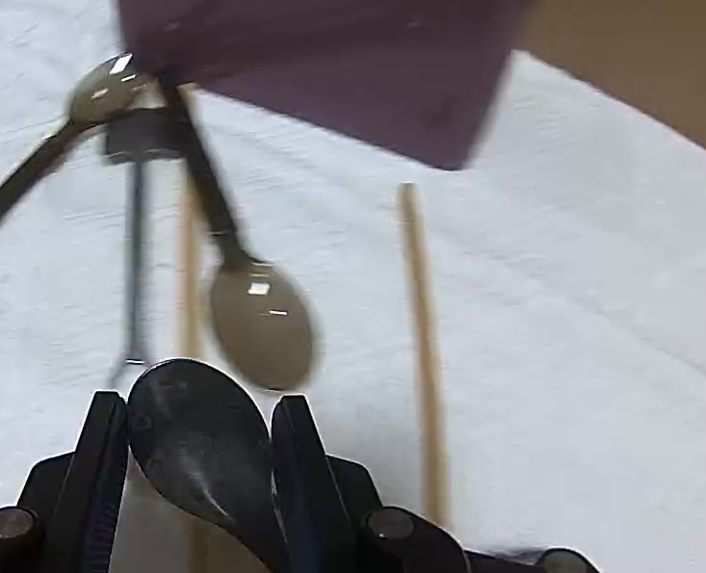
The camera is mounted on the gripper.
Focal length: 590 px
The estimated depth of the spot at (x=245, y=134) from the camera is 25.4 centimetres.
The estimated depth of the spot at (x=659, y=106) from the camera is 33.6 centimetres.
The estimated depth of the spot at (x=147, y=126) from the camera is 23.6 centimetres.
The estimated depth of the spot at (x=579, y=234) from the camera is 25.5 centimetres.
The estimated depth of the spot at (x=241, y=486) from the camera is 10.1 centimetres.
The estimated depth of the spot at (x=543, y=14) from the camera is 33.1 centimetres.
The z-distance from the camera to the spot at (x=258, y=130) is 25.7 centimetres.
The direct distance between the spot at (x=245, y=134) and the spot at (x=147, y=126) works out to 4.3 centimetres.
